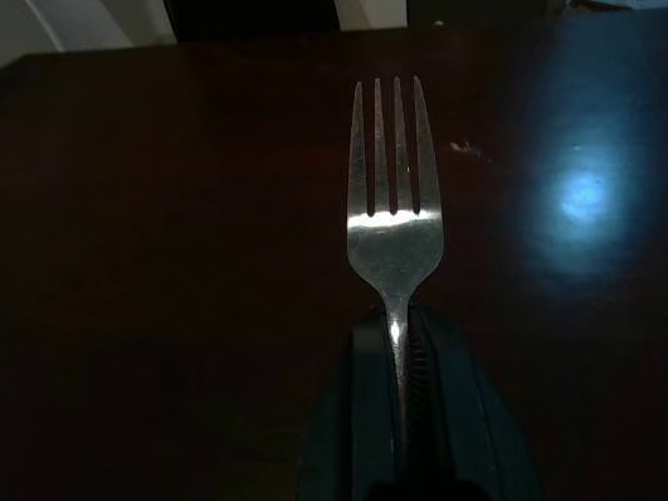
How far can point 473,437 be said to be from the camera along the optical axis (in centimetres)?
7.2

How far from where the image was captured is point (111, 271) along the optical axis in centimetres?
27.4

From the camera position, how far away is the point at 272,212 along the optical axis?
0.296 metres

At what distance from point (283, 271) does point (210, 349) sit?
0.179ft

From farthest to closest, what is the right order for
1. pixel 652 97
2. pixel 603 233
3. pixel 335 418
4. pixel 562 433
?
pixel 652 97, pixel 603 233, pixel 562 433, pixel 335 418

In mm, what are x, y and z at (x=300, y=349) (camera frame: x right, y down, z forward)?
(-15, 43, 218)

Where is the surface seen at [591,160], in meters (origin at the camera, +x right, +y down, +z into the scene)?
(0.151, -0.053, 0.295)

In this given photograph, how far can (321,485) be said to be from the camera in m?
0.068

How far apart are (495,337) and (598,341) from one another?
0.130 ft

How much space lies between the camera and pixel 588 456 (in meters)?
0.167

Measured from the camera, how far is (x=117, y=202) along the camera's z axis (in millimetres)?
326

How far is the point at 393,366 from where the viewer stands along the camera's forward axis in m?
0.083

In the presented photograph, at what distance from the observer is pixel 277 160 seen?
0.339m

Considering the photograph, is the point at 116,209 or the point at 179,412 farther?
the point at 116,209

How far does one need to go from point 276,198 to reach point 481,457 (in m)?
0.250

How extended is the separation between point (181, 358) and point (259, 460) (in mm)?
63

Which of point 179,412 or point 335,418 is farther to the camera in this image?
point 179,412

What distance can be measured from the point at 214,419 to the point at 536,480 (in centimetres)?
15.2

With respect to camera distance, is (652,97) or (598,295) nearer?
(598,295)

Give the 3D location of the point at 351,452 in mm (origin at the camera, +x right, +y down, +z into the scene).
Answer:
(2, 28, 70)

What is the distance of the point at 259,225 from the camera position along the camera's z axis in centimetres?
28.7

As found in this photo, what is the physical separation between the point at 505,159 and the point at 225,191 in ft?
0.571

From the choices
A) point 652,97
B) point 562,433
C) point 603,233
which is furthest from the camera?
point 652,97
